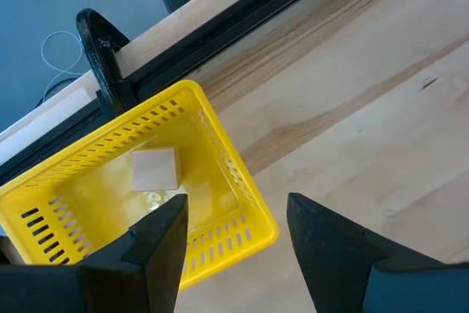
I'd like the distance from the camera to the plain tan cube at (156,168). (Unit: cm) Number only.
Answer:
19.4
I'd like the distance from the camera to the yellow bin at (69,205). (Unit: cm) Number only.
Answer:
22.0
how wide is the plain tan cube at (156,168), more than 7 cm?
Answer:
no
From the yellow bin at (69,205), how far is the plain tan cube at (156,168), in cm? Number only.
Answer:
8.4
